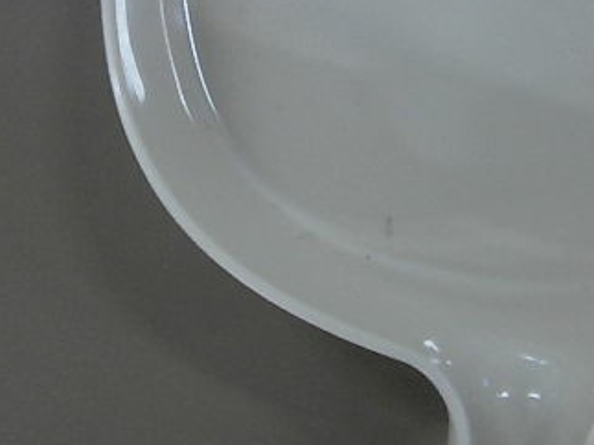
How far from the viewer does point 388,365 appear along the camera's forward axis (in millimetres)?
258

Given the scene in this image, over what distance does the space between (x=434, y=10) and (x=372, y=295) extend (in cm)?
8.5

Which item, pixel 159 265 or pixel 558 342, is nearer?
pixel 558 342

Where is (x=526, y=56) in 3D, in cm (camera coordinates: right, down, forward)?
(6.6, -4.8, 24.8)

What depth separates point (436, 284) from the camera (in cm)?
24.8

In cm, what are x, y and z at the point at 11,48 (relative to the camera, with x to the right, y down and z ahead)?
(-9.0, -5.5, 26.3)

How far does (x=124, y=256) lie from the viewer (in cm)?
26.3

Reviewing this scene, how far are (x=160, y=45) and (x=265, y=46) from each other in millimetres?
32

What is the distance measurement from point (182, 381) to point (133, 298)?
29 millimetres

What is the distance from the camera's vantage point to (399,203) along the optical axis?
0.252 meters

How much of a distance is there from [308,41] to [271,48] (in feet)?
0.037

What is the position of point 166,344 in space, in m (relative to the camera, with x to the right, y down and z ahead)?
(-0.040, 0.037, 0.264)

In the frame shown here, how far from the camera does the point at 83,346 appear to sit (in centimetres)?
26.6

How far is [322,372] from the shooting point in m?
0.259

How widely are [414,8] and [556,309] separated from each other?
95 millimetres

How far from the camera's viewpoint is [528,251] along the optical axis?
249 millimetres

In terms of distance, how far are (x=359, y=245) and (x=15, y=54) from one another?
0.123m

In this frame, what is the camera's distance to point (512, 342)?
0.236 meters

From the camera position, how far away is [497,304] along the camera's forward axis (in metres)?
0.244

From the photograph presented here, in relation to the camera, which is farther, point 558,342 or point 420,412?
point 420,412
